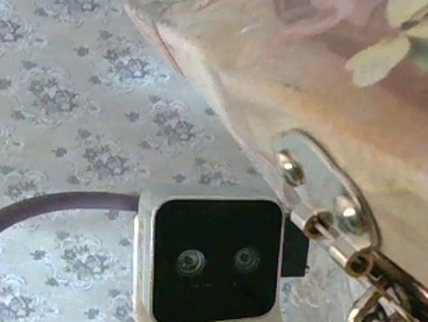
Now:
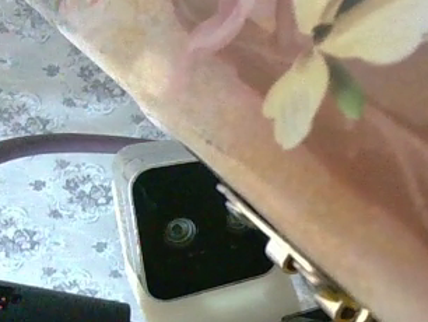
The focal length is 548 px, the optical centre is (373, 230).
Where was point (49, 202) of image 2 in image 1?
[47, 271]
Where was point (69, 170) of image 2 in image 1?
[68, 240]
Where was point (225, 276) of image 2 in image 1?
moved
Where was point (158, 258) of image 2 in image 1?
moved
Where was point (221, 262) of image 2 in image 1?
moved
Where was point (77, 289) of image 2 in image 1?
out of view
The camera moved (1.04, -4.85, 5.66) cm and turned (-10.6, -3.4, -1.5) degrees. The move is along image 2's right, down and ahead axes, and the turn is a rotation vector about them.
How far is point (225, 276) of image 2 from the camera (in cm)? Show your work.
Match in image 1: it moved, so can't triangulate
Depth by eye ≈ 16.7 cm
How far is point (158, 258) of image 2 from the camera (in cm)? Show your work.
Match in image 1: it moved, so can't triangulate
Depth by eye ≈ 15.2 cm
